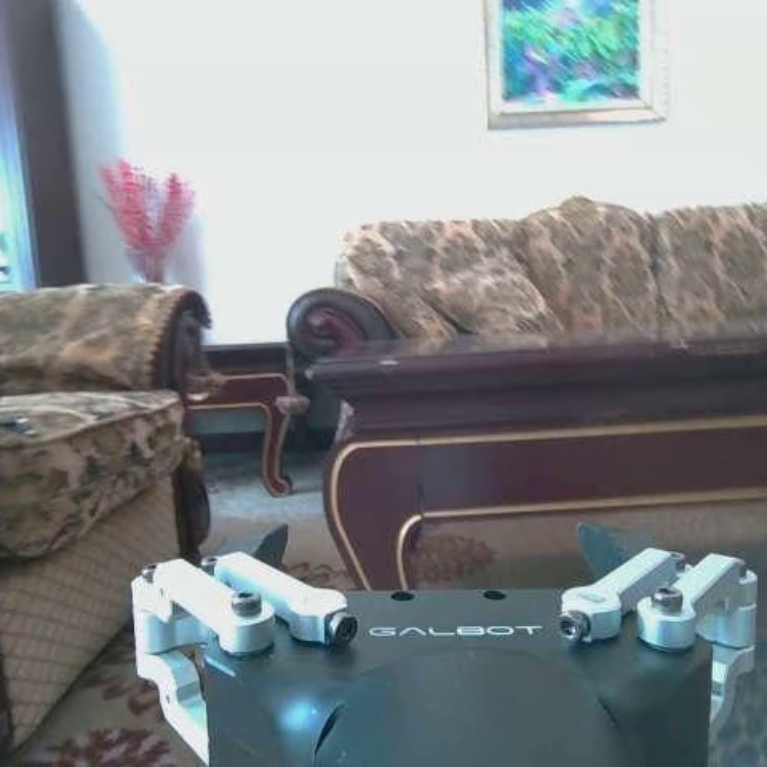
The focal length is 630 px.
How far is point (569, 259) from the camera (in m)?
2.485
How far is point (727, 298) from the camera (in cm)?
243.7
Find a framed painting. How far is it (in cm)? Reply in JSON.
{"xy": [571, 63], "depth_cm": 268.8}
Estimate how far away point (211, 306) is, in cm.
274.8
